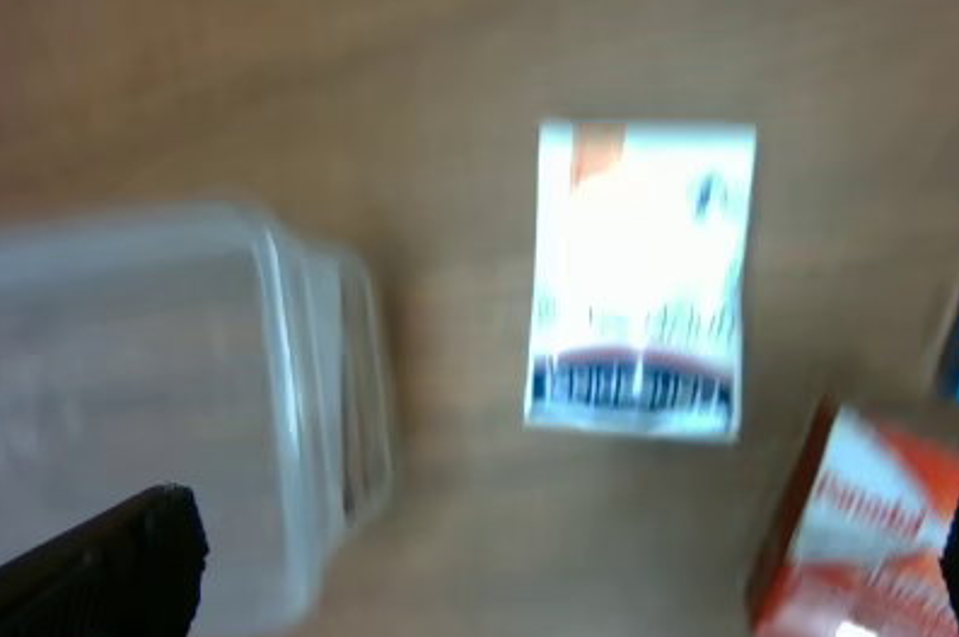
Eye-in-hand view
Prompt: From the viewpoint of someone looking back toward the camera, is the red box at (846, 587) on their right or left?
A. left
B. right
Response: A. left

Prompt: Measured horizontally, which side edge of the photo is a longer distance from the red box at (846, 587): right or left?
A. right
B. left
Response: B. left

